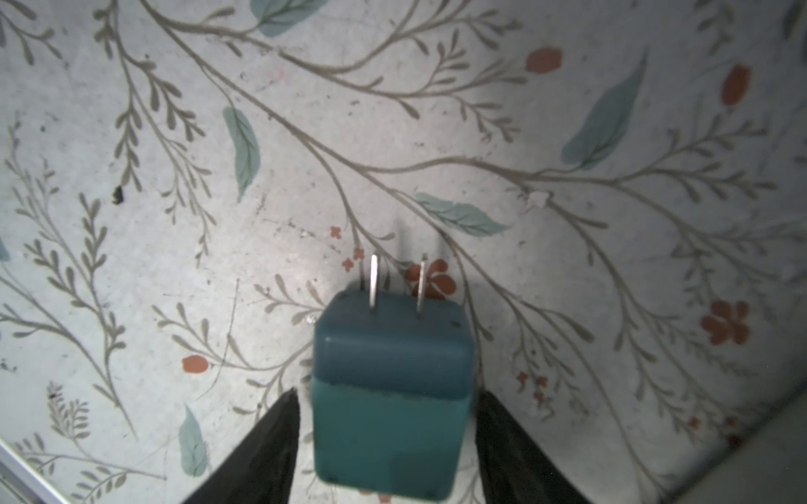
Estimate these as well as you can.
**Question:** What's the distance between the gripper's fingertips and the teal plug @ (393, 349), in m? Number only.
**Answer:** 0.034

